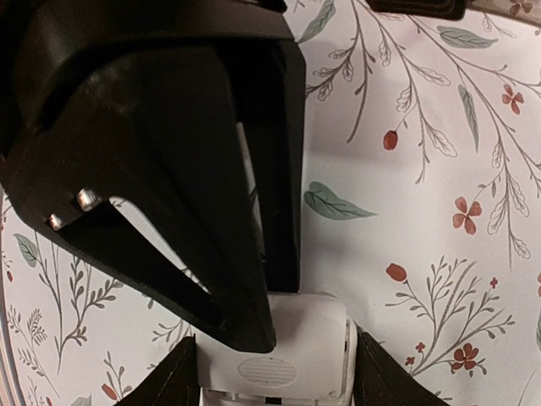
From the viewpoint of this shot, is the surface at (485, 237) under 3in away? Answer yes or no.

no

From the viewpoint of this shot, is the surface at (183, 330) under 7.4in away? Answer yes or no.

yes

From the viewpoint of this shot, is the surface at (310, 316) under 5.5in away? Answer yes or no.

yes

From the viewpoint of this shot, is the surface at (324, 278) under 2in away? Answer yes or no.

no

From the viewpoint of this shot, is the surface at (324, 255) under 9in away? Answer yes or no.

yes

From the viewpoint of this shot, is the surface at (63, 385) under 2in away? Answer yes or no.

no

